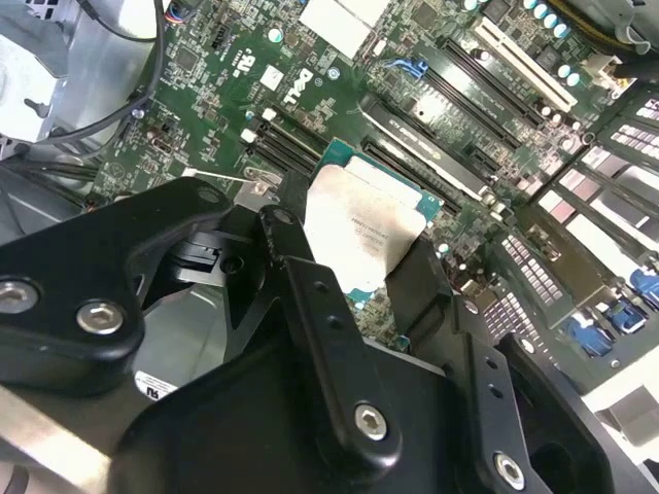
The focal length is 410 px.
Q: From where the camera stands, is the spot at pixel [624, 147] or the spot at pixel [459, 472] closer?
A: The spot at pixel [459, 472].
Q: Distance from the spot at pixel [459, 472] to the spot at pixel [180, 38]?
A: 11.4in.
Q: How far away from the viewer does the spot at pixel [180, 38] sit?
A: 10.5in.
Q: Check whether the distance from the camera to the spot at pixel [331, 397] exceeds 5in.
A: Nope.
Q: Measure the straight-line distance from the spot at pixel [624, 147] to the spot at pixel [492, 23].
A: 4.7in.
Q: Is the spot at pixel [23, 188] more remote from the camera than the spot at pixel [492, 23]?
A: Yep.
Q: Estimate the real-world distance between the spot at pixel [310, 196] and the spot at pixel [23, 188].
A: 12.1in.
